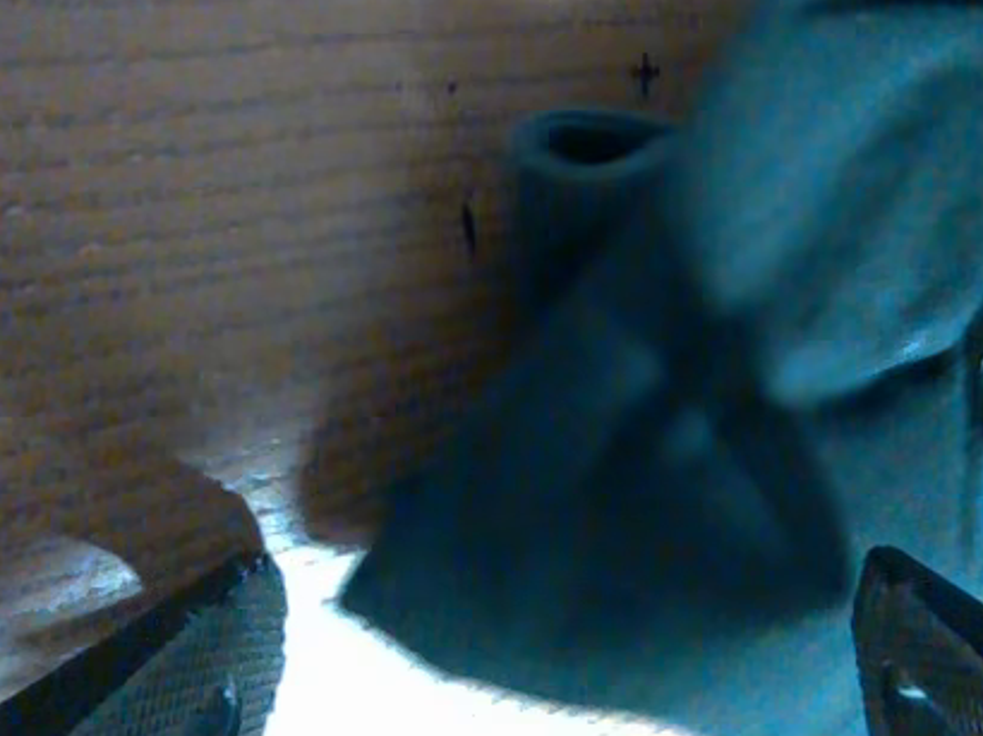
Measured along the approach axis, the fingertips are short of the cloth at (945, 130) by 48 millimeters.
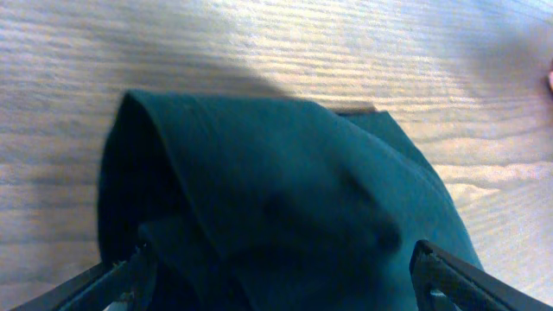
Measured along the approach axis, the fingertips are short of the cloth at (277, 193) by 56 millimeters.
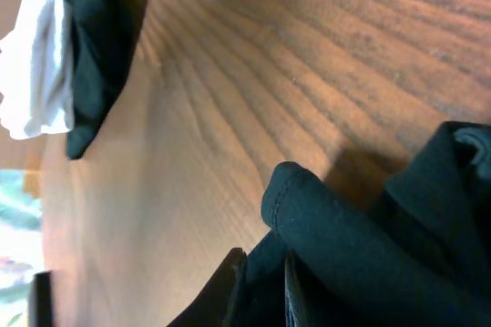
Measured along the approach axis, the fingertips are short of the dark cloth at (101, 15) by 214 millimeters.
